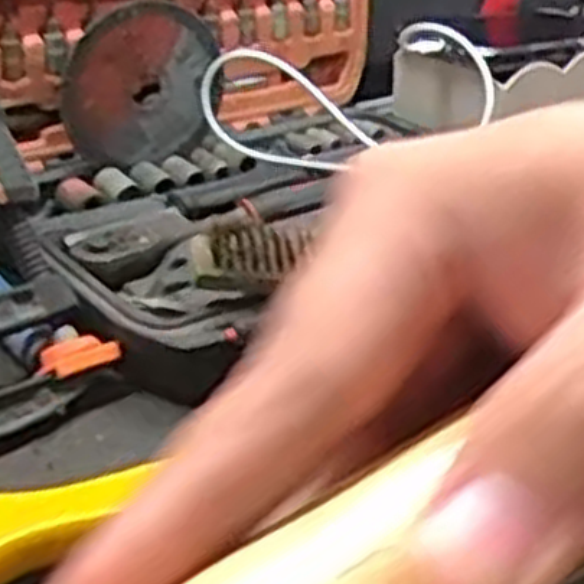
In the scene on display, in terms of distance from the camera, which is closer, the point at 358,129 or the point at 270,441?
the point at 270,441

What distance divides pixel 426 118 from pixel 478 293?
47.3 cm

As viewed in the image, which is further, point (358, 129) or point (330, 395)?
point (358, 129)

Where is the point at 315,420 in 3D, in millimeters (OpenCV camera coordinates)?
(3, 18, 161)

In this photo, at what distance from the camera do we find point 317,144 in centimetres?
61.5

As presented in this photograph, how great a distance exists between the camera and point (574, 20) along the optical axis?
73.1cm

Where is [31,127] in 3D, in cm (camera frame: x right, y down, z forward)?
(-13.0, -8.2, 56.6)

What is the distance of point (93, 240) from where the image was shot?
502 mm

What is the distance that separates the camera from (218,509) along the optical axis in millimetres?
155

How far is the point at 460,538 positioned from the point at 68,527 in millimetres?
221

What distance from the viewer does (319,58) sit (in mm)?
650

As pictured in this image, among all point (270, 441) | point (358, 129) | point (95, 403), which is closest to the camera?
point (270, 441)

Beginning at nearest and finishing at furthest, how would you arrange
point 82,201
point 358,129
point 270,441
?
1. point 270,441
2. point 82,201
3. point 358,129

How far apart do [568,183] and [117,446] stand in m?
0.269

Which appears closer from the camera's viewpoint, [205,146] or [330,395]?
[330,395]

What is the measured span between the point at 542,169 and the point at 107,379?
0.914 feet

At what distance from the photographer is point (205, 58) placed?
0.574 meters

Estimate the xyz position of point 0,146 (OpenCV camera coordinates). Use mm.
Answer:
(-110, -56, 434)

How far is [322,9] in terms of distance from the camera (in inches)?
24.99

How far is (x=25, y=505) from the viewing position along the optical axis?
35.0cm

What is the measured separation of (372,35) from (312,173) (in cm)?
14.7

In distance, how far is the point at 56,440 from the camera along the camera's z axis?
41.1 cm

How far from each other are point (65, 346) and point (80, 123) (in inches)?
6.56
